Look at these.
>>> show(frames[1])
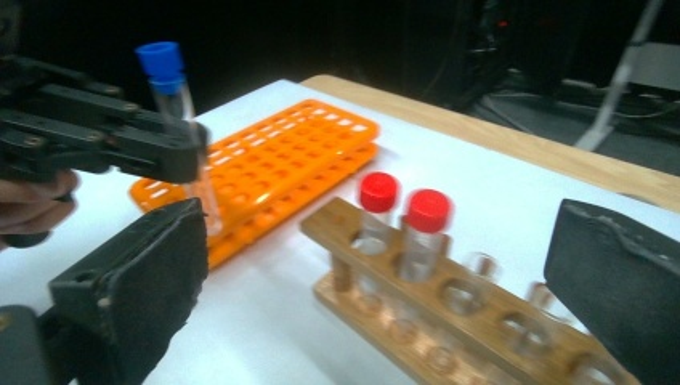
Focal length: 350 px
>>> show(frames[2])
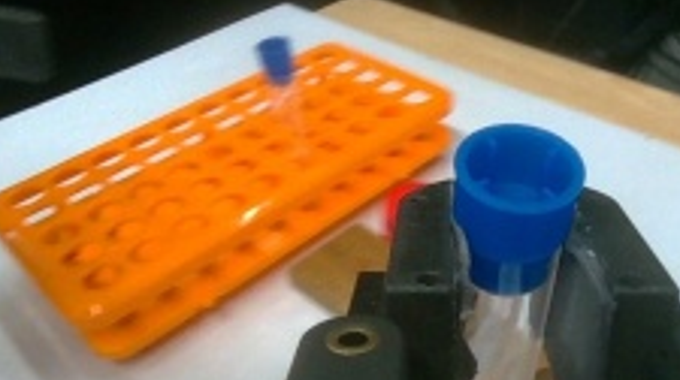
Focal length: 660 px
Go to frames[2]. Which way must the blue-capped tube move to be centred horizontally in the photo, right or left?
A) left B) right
A)
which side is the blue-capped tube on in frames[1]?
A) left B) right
A)
